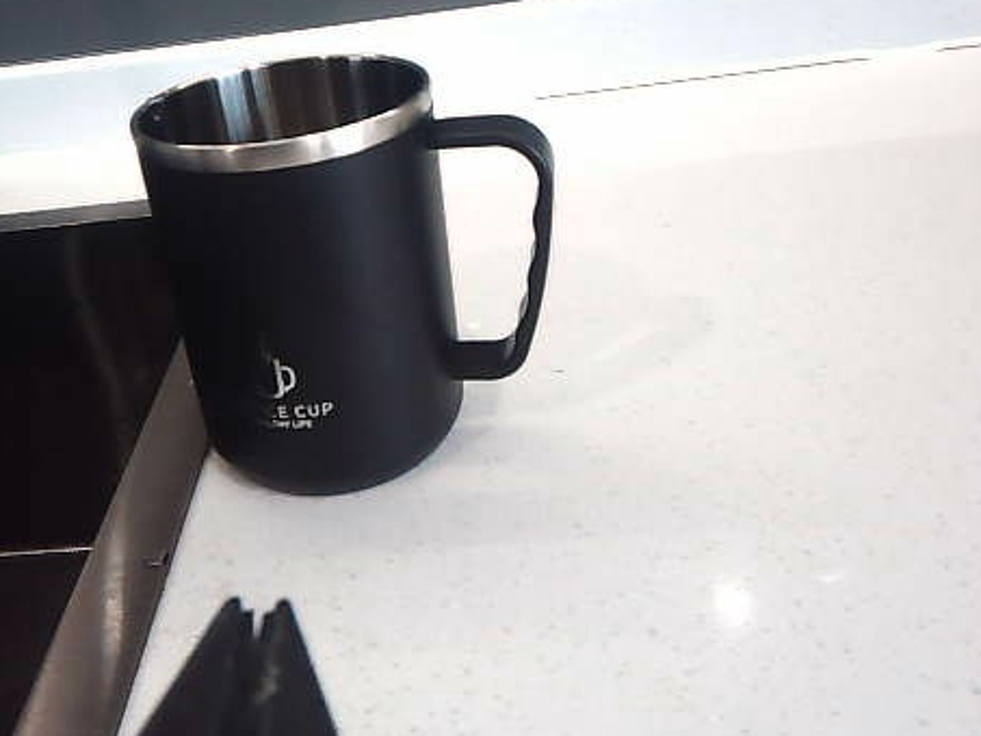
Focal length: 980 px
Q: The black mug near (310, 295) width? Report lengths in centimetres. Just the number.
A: 10.8
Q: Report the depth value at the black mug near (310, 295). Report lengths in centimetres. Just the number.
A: 25.2
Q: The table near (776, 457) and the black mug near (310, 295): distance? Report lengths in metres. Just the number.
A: 0.139
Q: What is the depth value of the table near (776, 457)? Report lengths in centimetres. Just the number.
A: 27.5
